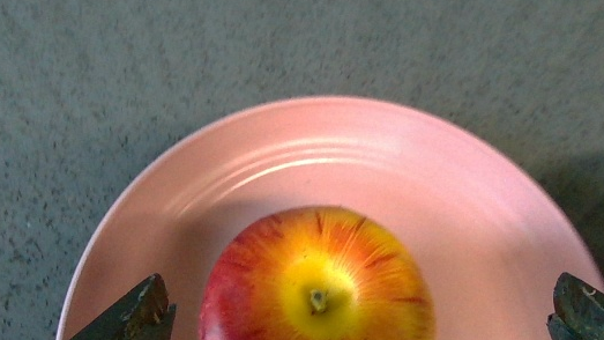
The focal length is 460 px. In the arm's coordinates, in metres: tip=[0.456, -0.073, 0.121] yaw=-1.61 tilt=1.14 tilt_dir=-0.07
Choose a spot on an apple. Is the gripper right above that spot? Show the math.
Apple: at (318, 325)
Where the gripper would land: (338, 316)
Offset right in the picture ≈ -0.006 m
Offset up in the picture ≈ -0.002 m
Picture right, in the arm's axes = (cos(yaw), sin(yaw)) = (cos(-1.61), sin(-1.61)) = (-0.039, -0.999)
Picture up, in the arm's axes = (-sin(yaw), cos(yaw)) = (0.999, -0.039)
Move = offset right × picture right + offset up × picture up = -0.006 × (-0.039, -0.999) + (-0.002) × (0.999, -0.039) = (-0.002, 0.006) m
New position = tip + move = (0.456, -0.073) + (-0.002, 0.006) = (0.454, -0.067) m
Distance to move = √((-0.002)² + 0.006²) = 0.006 m
Lined up (within 0.02 m)? 0.006 < 0.02, so yes
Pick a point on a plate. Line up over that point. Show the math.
Plate: at (462, 248)
Where the gripper would land: (338, 316)
Offset right in the picture ≈ 0.062 m
Offset up in the picture ≈ 0.051 m
Picture right, in the arm's axes = (cos(yaw), sin(yaw)) = (cos(-1.61), sin(-1.61)) = (-0.039, -0.999)
Picture up, in the arm's axes = (-sin(yaw), cos(yaw)) = (0.999, -0.039)
Move = offset right × picture right + offset up × picture up = 0.062 × (-0.039, -0.999) + 0.051 × (0.999, -0.039) = (0.049, -0.064) m
New position = tip + move = (0.456, -0.073) + (0.049, -0.064) = (0.505, -0.137) m
Distance to move = √(0.049² + (-0.064)²) = 0.081 m
Lined up already (within 0.02 m)? 0.081 ≥ 0.02, so no
